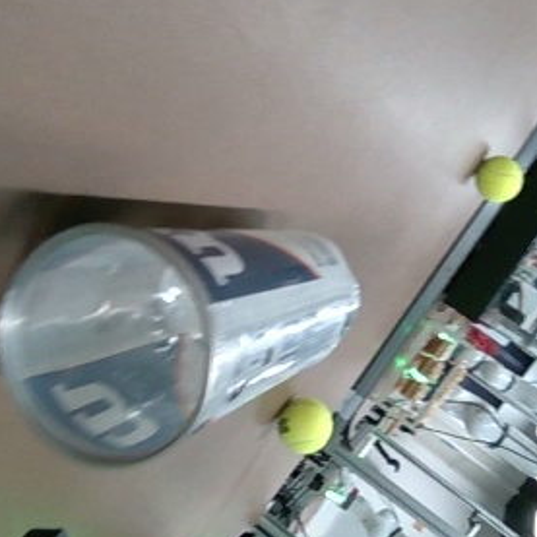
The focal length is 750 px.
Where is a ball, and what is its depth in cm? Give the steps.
Pixel: (305, 421)
Endpoints: (286, 443), (325, 405)
Apparent size = sqrt((325 - 286)**2 + (443 - 405)**2) = 54 px
Actual size ~ 6.5 cm
Depth = focal length * actual size / apparent size = 750 * 6.5 / 54 = 90.3 cm
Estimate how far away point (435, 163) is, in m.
0.766
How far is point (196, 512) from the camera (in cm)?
83.8
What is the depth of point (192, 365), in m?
0.237
